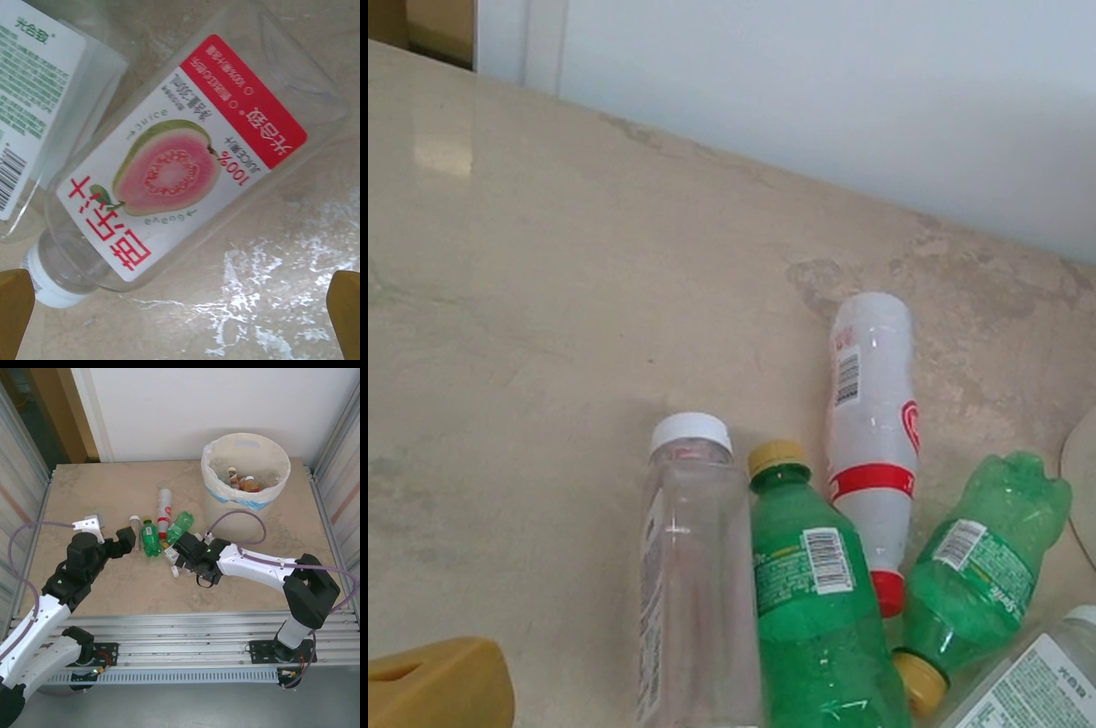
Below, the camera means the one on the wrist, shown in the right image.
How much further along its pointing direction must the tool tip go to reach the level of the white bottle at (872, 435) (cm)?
27.0 centimetres.
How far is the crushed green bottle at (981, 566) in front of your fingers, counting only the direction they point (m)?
0.207 metres.
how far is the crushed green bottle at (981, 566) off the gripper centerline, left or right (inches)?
2.8 inches right.
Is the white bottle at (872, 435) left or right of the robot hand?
Right.
